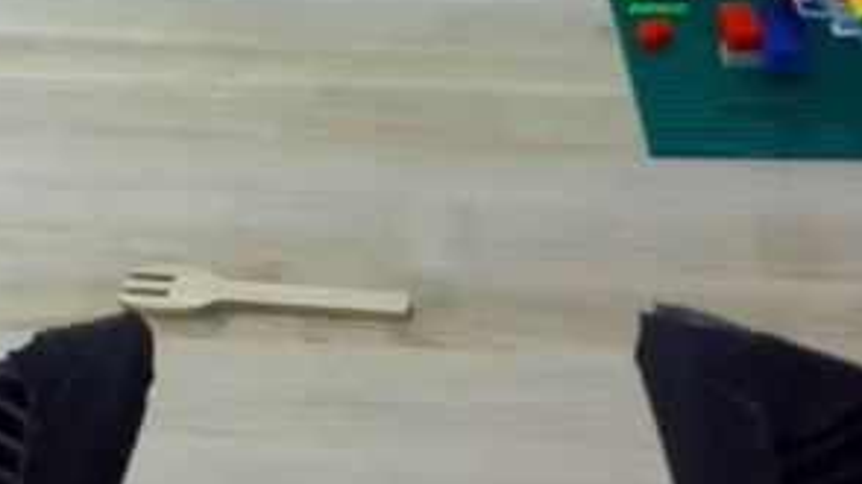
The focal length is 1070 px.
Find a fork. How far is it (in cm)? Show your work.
Position in the image: (262, 294)
Endpoints: (121, 290), (411, 297)
Apparent size = √((411 - 121)² + (297 - 290)²) = 290 px
Real size ≈ 11.4 cm
Distance = focal length · real size / apparent size = 1070 · 11.4 / 290 = 42.1 cm
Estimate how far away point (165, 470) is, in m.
0.362
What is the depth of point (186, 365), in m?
0.399
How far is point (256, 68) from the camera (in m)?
0.559
